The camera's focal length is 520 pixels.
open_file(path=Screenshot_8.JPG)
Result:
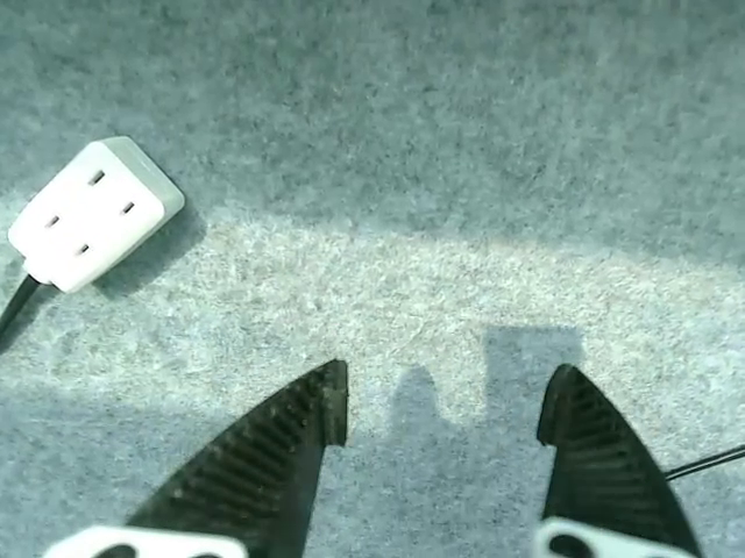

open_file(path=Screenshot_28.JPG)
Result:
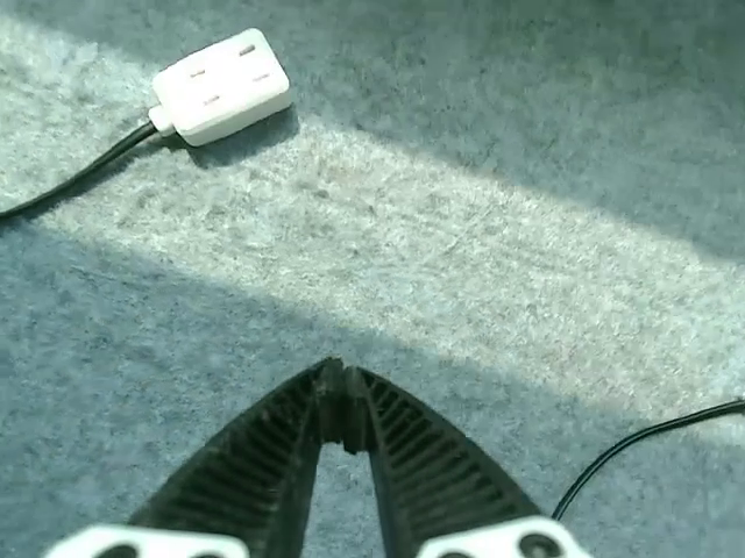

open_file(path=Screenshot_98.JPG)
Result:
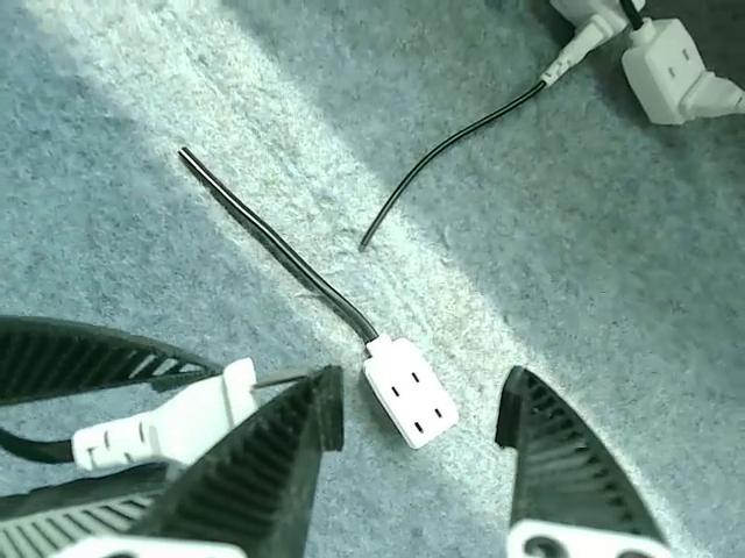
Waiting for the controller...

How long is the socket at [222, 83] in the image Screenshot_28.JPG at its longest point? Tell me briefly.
57 mm or so.
